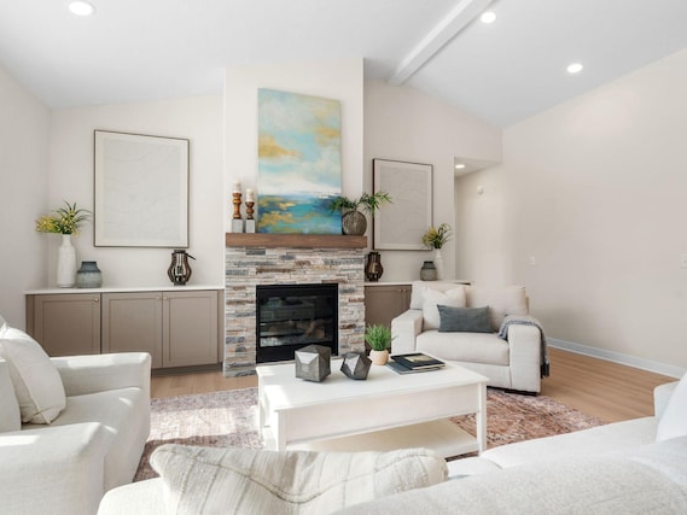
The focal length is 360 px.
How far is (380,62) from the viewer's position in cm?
428

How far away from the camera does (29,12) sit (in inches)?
90.3

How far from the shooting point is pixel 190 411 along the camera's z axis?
8.53ft

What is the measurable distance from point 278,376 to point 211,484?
1632 millimetres

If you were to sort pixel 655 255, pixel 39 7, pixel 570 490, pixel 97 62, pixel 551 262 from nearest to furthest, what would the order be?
pixel 570 490
pixel 39 7
pixel 97 62
pixel 655 255
pixel 551 262

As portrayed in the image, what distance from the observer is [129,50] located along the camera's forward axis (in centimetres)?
294

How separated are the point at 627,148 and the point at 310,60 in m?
3.43

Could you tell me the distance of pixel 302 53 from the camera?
3699 mm

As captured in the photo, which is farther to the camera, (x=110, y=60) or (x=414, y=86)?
(x=414, y=86)

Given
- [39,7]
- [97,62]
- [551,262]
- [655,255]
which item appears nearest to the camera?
[39,7]

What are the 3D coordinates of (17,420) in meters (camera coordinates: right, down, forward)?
(-1.15, 0.58, 1.25)

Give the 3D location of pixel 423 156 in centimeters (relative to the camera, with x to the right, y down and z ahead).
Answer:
(109, -139, 502)

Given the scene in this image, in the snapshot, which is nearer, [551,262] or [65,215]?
[65,215]

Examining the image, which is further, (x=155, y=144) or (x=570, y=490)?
(x=155, y=144)

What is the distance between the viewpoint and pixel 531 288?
16.3ft

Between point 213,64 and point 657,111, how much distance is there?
4.31 m

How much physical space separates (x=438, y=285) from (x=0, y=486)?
135 inches

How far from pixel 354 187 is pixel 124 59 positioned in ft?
7.95

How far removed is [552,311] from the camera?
4.67 metres

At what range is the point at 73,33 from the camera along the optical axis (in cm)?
257

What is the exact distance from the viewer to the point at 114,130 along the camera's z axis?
3703 millimetres

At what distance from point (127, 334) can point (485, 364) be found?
10.5 feet

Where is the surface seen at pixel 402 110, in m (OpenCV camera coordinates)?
(0.79, -1.99, 4.94)
